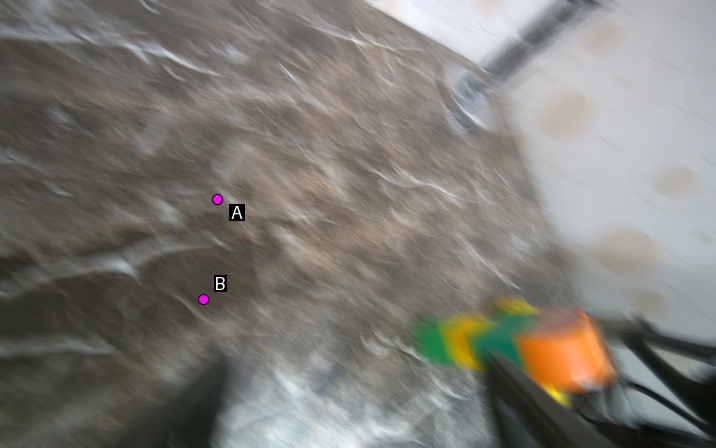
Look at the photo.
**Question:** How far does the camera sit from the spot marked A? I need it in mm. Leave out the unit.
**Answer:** 207

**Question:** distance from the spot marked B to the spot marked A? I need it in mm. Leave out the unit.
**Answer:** 75

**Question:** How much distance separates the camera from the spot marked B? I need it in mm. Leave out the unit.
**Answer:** 182

